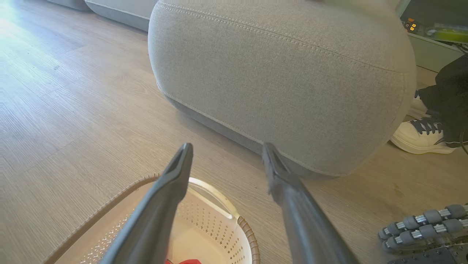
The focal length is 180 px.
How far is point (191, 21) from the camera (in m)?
0.35
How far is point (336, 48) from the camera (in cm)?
26.6
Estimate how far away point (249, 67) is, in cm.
32.6
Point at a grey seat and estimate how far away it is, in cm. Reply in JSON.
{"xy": [285, 84], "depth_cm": 30.6}
